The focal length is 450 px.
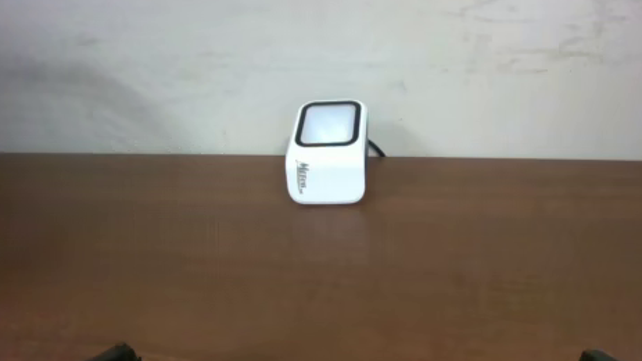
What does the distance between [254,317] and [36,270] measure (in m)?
0.250

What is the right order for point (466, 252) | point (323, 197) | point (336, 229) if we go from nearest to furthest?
point (466, 252), point (336, 229), point (323, 197)

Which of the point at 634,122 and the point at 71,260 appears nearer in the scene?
the point at 71,260

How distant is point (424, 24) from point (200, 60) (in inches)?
12.46

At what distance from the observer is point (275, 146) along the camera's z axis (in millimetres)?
686

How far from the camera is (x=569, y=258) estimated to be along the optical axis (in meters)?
0.384

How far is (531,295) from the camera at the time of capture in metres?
0.348

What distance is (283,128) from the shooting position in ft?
2.197

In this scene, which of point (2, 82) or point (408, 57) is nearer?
point (408, 57)

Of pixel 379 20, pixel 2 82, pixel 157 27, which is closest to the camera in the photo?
pixel 379 20

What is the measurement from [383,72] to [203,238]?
12.27 inches

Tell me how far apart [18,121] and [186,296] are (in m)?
0.585

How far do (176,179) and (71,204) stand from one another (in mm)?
130

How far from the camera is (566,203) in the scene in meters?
0.470

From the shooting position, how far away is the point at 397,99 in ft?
1.993

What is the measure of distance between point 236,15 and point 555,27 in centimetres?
40.3

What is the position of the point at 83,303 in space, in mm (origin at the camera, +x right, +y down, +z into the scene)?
(-209, 109, 407)

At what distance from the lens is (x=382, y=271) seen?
1.308ft

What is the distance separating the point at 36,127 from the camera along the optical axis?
0.786 metres

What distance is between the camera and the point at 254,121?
67.8 cm

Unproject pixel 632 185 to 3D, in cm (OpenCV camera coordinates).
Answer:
(35.9, 0.5, 48.9)

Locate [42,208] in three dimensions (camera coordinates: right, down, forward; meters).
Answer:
(-0.352, 0.037, 0.594)

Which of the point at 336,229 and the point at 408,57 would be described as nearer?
the point at 336,229
